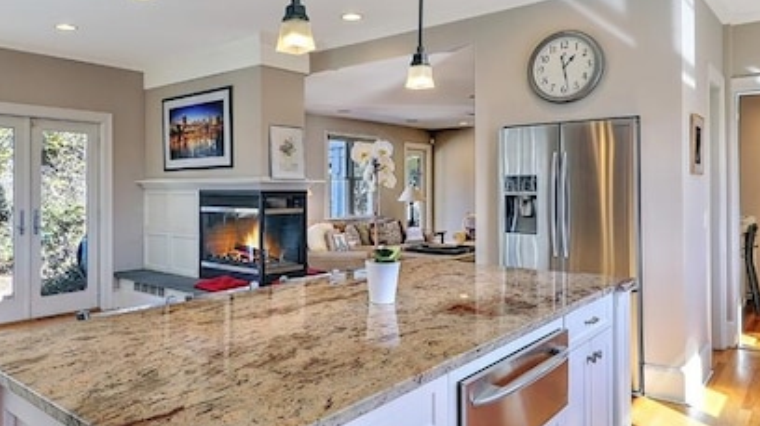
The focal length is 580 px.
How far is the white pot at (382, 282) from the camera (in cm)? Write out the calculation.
Edge pixels: (382, 261), (382, 305)
Physical span ≈ 15.9 cm
Span in pixels = 305 - 261 = 44 px
Depth = focal length × physical span / span in pixels = 580 × 15.9 / 44 = 209.6 cm
